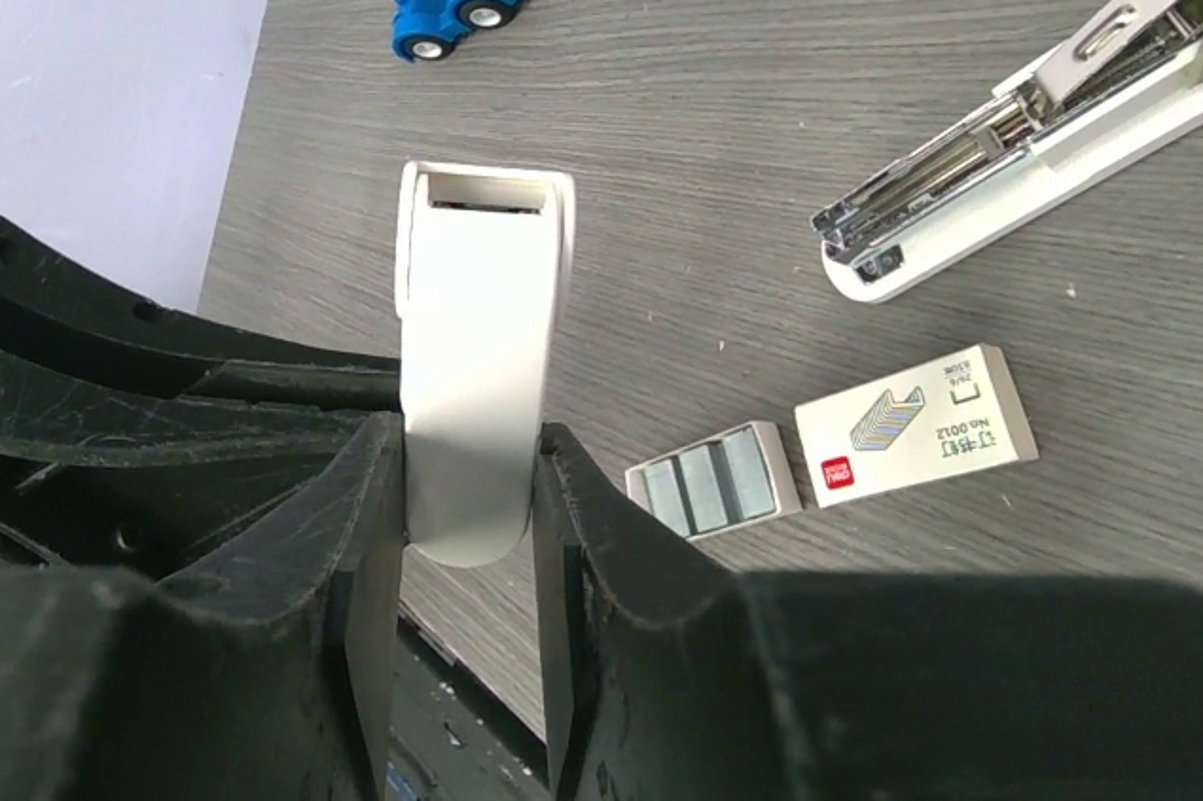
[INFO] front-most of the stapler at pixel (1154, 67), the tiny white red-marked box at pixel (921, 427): The stapler
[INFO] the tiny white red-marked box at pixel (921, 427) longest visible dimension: 2.2 inches
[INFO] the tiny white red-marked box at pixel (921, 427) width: 1.1 inches
